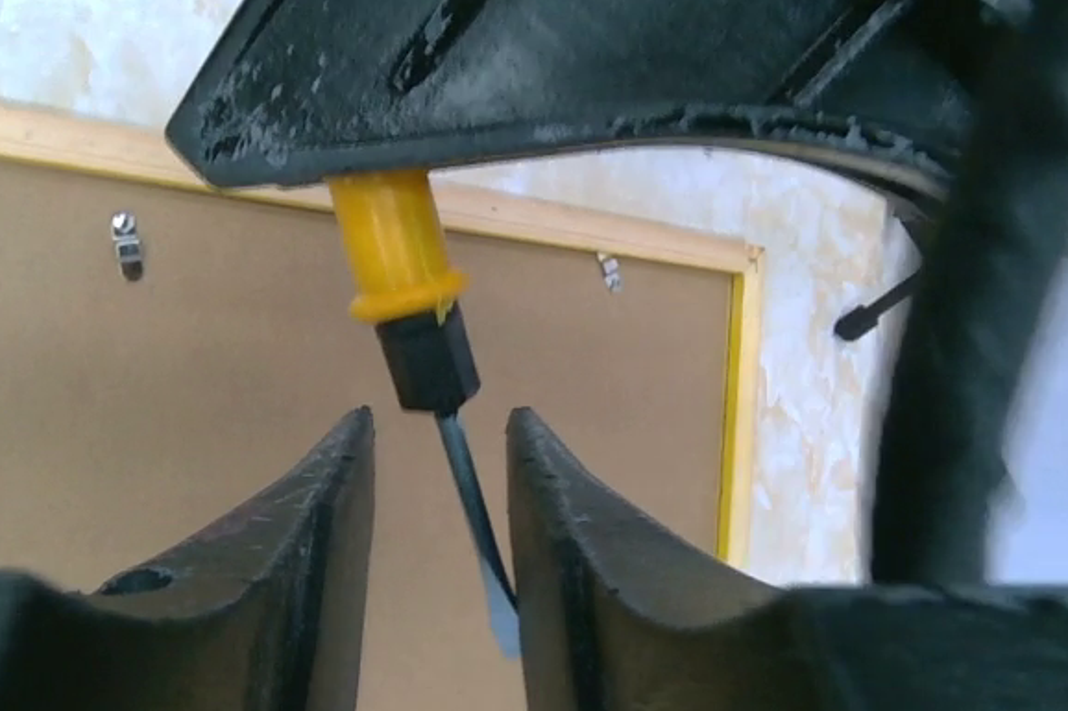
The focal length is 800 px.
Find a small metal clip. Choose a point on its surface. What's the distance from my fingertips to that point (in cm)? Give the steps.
Where the fingertips would meet: pixel (441, 433), depth ≈ 14.9 cm
Small metal clip: pixel (121, 226), depth ≈ 26.9 cm
Ahead = object depth - fingertip depth = 26.9 - 14.9 = 12.0 cm
Right of the fingertips ≈ -11.1 cm
Down from the fingertips ≈ -5.3 cm
Straight-line distance = sqrt(ahead^2 + right^2 + down^2) = sqrt(12.0^2 + (-11.1)^2 + (-5.3)^2) = 17.2 cm
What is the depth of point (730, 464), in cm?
40.3
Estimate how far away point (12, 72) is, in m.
0.26
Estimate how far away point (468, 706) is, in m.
0.34
